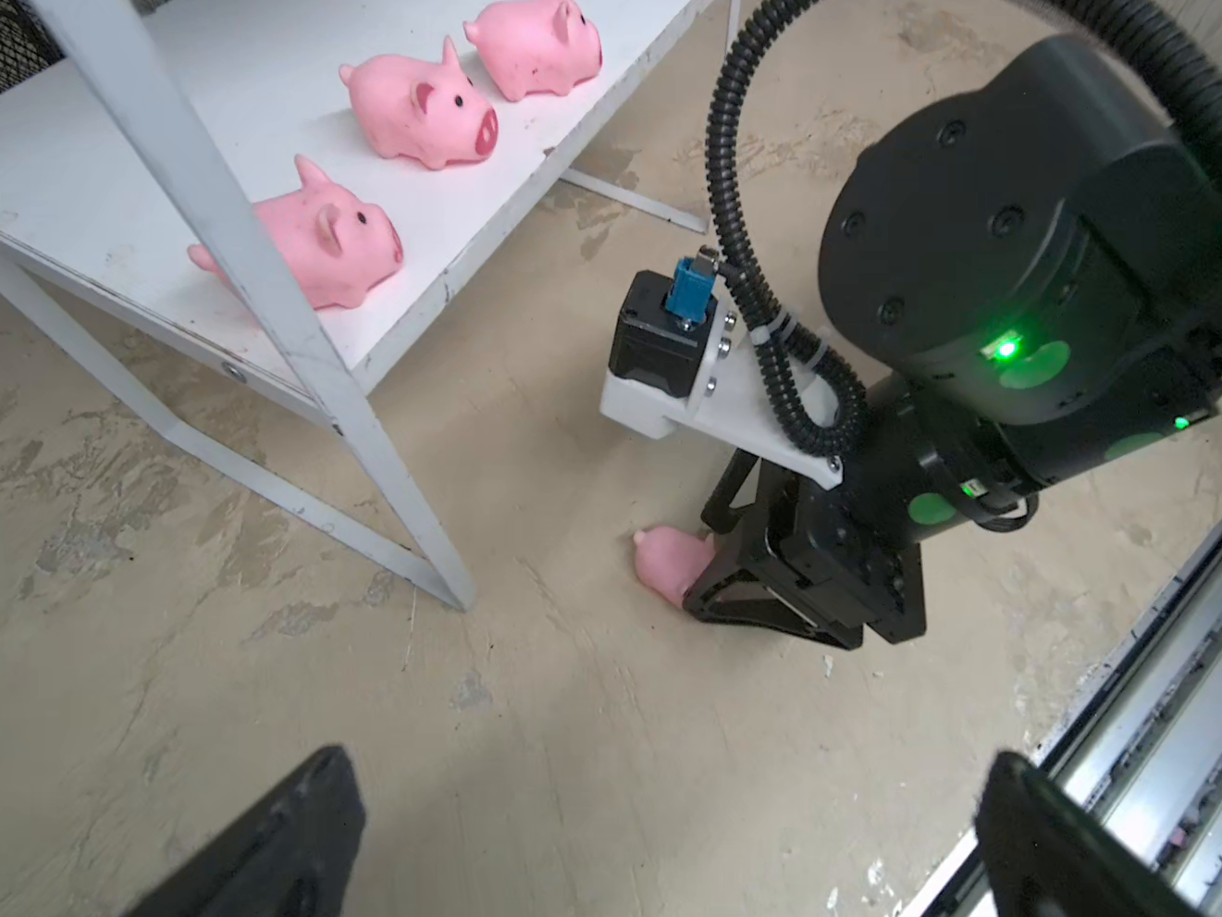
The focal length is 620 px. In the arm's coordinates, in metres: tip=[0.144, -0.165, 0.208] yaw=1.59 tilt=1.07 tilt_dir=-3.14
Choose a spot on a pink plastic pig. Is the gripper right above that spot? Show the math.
Pink plastic pig: at (536, 41)
Spot straight below the gripper: (655, 853)
Offset right in the image ≈ -0.048 m
Offset up in the image ≈ 0.225 m
Image right, in the arm's axes = (cos(yaw), sin(yaw)) = (cos(1.59), sin(1.59)) = (-0.019, 1.000)
Image up, in the arm's axes = (-sin(yaw), cos(yaw)) = (-1.000, -0.019)
Move = offset right * image right + offset up * image up = -0.048 * (-0.019, 1.000) + 0.225 * (-1.000, -0.019) = (-0.224, -0.052) m
Target = tip + move = (0.144, -0.165) + (-0.224, -0.052) = (-0.080, -0.217) m
Length of the move = sqrt((-0.224)^2 + (-0.052)^2) = 0.230 m
Lined up (within 0.02 m)? 0.230 >= 0.02, so no
